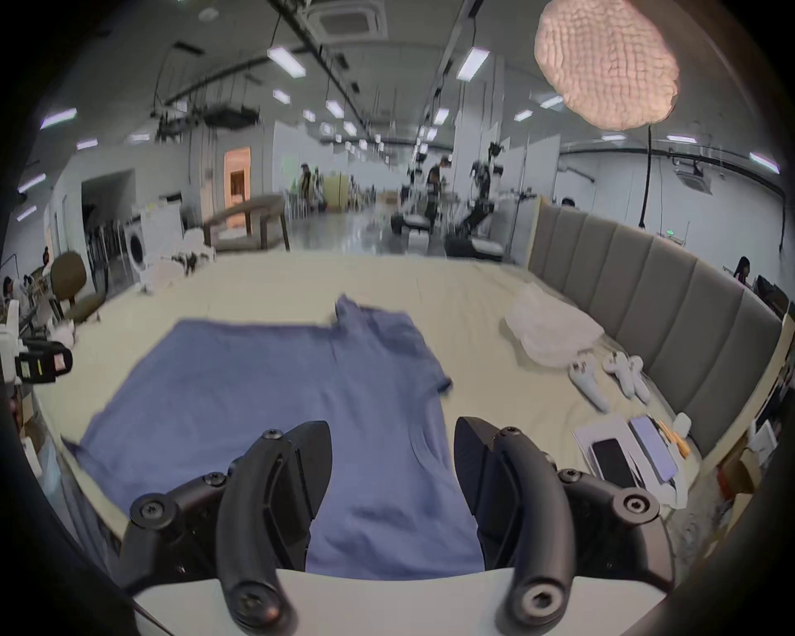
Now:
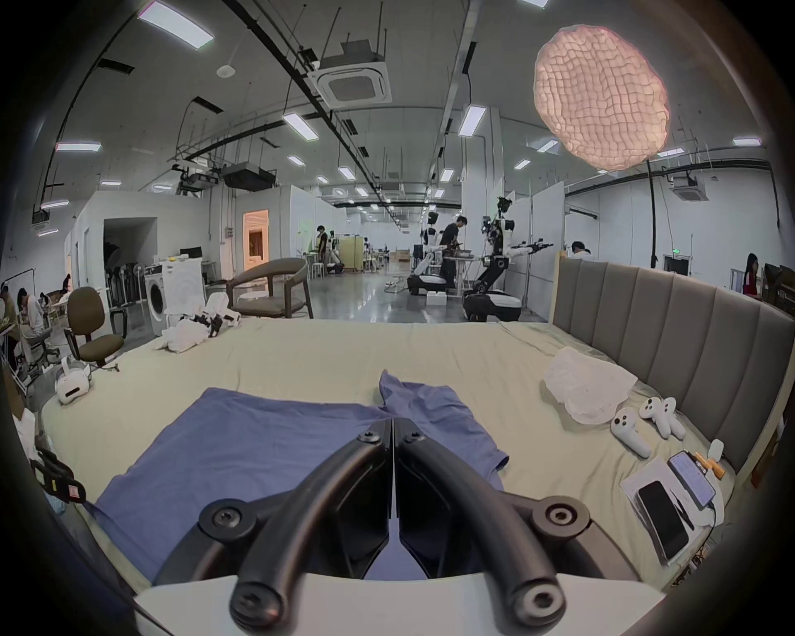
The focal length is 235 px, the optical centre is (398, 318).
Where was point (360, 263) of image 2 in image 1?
[344, 202]
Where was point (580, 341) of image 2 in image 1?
[552, 289]
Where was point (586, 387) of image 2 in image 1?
[545, 327]
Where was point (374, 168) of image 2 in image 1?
[365, 105]
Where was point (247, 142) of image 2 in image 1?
[230, 80]
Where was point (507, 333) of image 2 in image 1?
[477, 270]
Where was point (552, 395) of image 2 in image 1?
[510, 331]
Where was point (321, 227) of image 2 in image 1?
[305, 165]
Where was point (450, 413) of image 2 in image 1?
[401, 336]
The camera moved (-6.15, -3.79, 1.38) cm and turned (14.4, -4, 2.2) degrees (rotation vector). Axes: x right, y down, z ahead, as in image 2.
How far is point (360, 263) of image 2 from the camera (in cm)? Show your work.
In image 1: (344, 202)
Lens distortion: too large to triangulate
Estimated depth ≈ 751.7 cm
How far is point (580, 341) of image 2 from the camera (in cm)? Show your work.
In image 1: (552, 289)
Lens distortion: too large to triangulate
Estimated depth ≈ 79.8 cm
